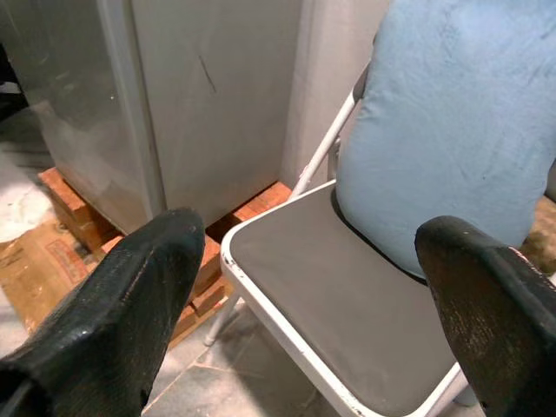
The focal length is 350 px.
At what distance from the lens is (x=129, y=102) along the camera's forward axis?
503mm

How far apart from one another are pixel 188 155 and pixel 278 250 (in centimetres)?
26.1

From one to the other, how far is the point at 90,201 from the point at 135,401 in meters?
0.873

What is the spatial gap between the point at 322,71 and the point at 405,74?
0.337 m

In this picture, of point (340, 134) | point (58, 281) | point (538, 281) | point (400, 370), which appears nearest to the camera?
point (538, 281)

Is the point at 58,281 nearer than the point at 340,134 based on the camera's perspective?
No

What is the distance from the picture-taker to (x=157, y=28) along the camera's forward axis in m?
0.477

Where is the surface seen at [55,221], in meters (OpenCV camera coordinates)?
(-0.688, 0.050, 1.054)

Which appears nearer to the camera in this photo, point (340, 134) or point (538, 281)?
point (538, 281)

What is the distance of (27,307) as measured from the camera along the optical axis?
85.2 centimetres

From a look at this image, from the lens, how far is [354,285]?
50.4 cm

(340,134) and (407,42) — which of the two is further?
(340,134)

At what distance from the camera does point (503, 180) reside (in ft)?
1.398

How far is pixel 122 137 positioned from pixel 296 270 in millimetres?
340

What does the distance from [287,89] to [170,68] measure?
1.153 ft

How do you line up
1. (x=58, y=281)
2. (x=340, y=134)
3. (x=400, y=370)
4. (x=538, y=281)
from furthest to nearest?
(x=58, y=281) > (x=340, y=134) > (x=400, y=370) > (x=538, y=281)

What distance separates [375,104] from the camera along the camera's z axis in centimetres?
51.8

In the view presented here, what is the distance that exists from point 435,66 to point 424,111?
0.191ft

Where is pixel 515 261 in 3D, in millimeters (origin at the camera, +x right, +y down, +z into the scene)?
(47, 11, 70)

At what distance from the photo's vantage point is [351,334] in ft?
1.466

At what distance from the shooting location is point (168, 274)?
0.077m

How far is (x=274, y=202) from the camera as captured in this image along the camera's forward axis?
92.1cm

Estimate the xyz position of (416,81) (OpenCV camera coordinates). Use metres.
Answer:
(0.184, -0.169, 0.474)
